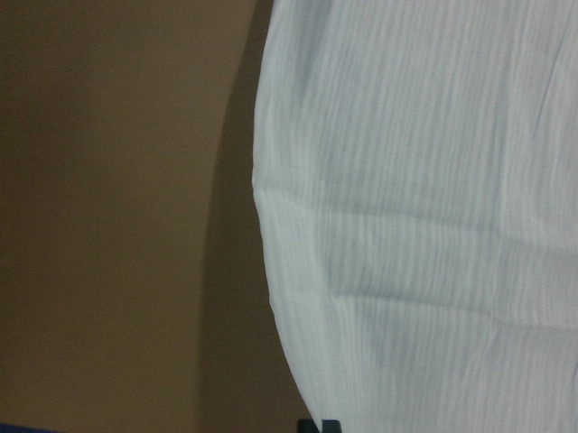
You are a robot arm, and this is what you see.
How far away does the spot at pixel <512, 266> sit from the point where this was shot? Approx. 22.3 cm
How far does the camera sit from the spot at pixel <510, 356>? Approx. 22.2 cm
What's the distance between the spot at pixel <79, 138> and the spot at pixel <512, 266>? Approx. 22.9 cm
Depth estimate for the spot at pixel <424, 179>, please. Approx. 21.9 cm
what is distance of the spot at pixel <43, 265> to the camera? Approx. 19.8 cm
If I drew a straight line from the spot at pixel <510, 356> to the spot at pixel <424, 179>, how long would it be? Approx. 10.5 cm
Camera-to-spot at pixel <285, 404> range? Approx. 20.8 cm
